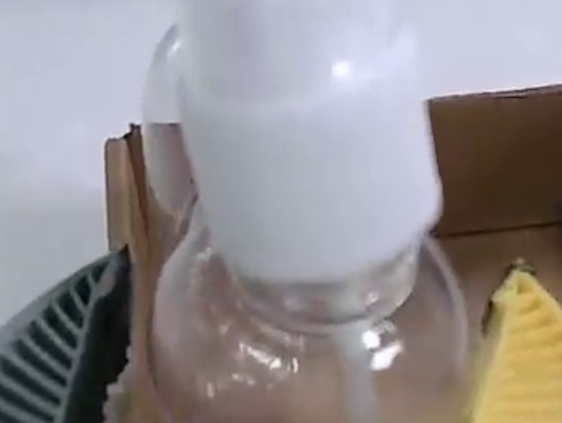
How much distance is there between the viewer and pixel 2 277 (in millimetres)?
212

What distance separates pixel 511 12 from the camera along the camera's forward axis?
308 millimetres

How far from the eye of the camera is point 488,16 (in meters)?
0.304

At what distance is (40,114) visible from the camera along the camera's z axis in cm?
25.5

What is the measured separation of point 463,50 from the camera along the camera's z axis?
0.952 feet

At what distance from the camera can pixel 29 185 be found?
0.234m
